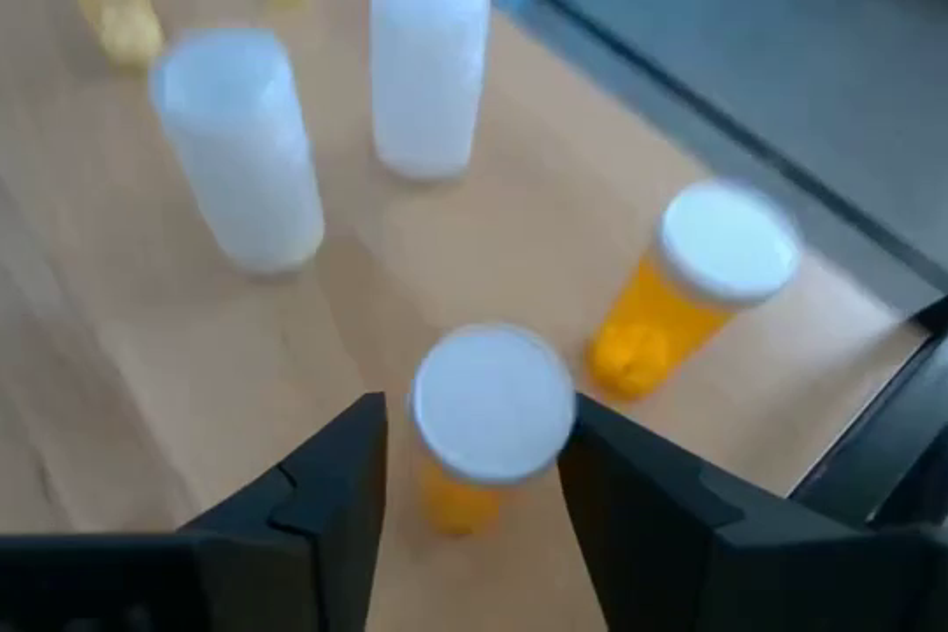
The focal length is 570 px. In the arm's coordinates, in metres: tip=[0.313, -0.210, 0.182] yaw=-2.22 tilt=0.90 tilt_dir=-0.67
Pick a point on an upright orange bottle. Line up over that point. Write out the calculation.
Upright orange bottle: at (488, 422)
Where the gripper would land: (481, 413)
Gap right in the image ≈ -0.001 m
Gap up in the image ≈ -0.008 m
Image right, in the arm's axes = (cos(yaw), sin(yaw)) = (cos(-2.22), sin(-2.22)) = (-0.605, -0.797)
Image up, in the arm's axes = (-sin(yaw), cos(yaw)) = (0.797, -0.605)
Move = gap right * image right + gap up * image up = -0.001 * (-0.605, -0.797) + (-0.008) * (0.797, -0.605) = (-0.006, 0.006) m
Goal = tip + move = (0.313, -0.210) + (-0.006, 0.006) = (0.307, -0.204) m
Length of the move = sqrt((-0.006)^2 + 0.006^2) = 0.008 m
Lined up before the move (within 0.02 m)? 0.008 < 0.02, so yes
